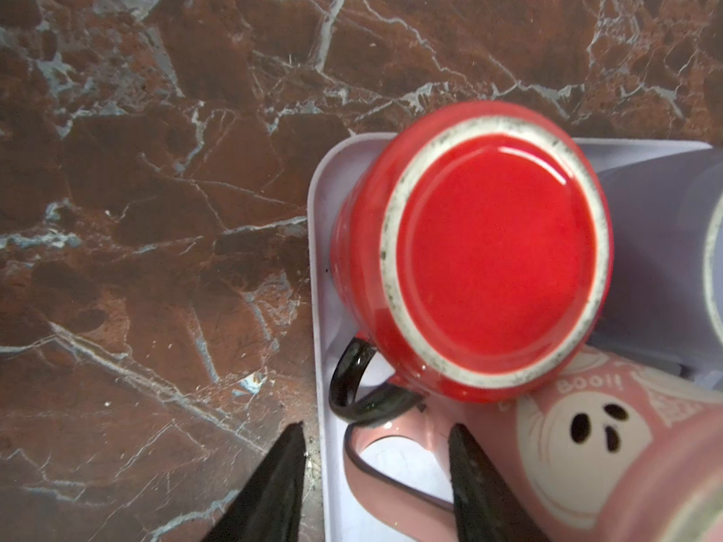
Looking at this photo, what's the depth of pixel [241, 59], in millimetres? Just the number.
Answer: 153
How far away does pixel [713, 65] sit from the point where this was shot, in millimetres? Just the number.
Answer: 189
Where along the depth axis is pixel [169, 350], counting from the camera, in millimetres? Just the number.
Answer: 156
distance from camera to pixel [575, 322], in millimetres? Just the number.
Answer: 86
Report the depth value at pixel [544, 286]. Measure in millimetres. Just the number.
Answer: 85
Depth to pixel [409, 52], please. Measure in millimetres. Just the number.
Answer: 163
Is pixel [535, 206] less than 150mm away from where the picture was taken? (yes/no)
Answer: yes
